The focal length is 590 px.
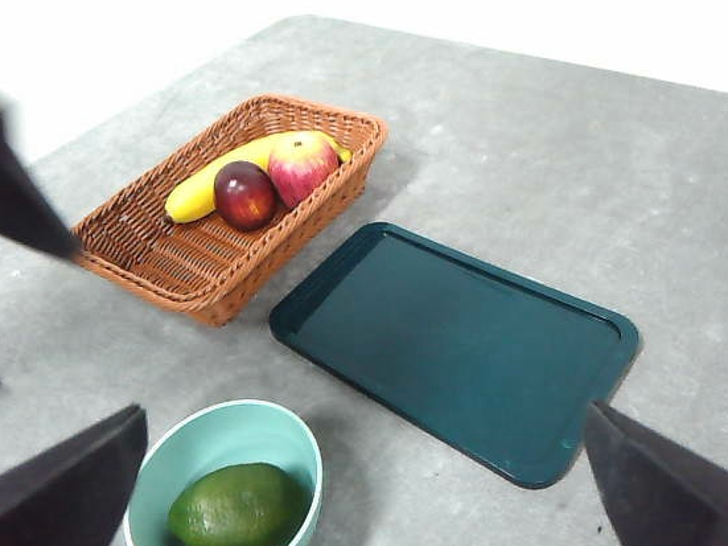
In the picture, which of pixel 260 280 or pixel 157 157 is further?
pixel 157 157

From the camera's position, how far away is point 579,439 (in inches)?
15.55

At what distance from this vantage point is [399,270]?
0.54 metres

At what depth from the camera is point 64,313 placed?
0.56 metres

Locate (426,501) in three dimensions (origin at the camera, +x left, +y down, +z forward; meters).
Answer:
(-0.041, 0.149, 0.388)

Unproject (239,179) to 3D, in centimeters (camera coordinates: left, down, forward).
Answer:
(11.7, -8.8, 56.2)

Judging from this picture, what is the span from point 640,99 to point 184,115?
1.862 feet

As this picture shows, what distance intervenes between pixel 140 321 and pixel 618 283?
0.42 meters

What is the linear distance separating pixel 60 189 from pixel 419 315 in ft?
1.59

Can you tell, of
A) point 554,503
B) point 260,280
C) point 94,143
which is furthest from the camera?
point 94,143

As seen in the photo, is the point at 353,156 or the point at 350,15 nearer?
the point at 353,156

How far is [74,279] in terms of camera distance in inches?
23.42

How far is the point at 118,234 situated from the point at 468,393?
1.193ft

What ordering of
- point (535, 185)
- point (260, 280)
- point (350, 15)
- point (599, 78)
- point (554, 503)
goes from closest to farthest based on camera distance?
point (554, 503)
point (260, 280)
point (535, 185)
point (599, 78)
point (350, 15)

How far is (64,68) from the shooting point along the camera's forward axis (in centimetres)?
77.6

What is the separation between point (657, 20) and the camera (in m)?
0.67

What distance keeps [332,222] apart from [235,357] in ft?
0.58

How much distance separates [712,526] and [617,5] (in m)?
0.73

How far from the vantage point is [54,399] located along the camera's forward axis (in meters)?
0.49

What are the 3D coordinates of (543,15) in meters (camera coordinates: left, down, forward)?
(-0.223, -0.321, 0.747)

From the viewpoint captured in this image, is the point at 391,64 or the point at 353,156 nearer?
the point at 353,156

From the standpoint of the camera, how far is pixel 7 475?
3.60 inches

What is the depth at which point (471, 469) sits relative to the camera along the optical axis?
398 mm
